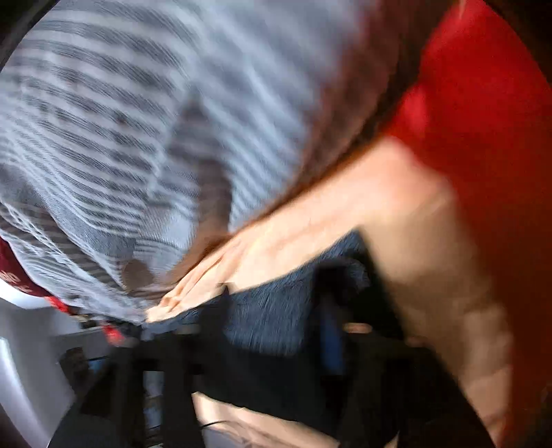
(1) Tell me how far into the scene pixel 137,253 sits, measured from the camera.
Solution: It's about 0.224m away.
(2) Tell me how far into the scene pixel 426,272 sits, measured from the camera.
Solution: It's about 0.124m away.
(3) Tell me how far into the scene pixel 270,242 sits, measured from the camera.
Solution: It's about 0.238m away.
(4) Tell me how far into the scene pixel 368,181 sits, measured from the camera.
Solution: It's about 0.160m away.
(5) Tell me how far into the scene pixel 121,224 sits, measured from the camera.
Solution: It's about 0.172m away.
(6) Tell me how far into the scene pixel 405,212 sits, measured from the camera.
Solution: It's about 0.137m away.
